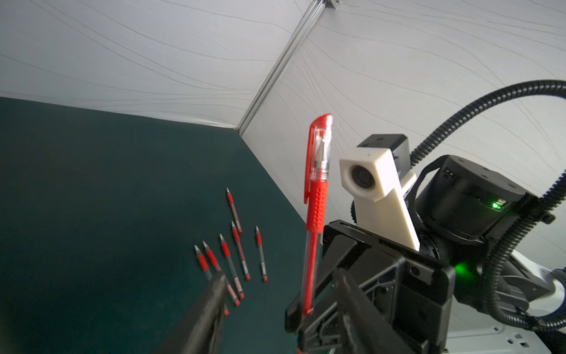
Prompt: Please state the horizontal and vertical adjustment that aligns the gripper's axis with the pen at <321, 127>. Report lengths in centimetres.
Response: Right: 2.2 cm; up: 6.0 cm

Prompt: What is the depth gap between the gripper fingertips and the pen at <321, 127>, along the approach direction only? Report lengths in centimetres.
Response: ~4.0 cm

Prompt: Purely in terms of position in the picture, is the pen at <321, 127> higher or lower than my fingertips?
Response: Higher

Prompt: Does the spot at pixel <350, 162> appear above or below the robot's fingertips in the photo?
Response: Above

